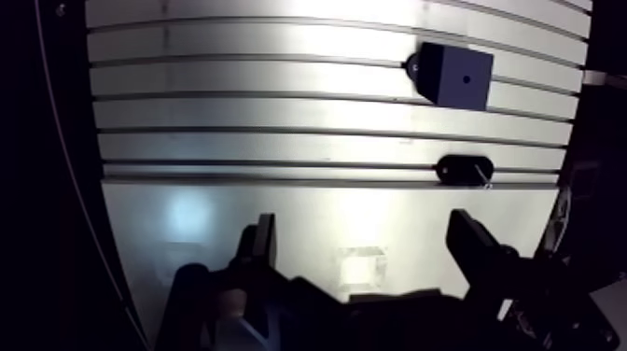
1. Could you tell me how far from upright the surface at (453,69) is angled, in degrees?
88°
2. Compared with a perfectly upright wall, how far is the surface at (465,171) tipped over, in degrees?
66°
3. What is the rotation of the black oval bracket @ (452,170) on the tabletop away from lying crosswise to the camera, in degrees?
1°
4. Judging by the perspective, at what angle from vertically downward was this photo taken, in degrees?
23°
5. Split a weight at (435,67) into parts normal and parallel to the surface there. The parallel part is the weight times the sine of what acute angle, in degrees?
83°
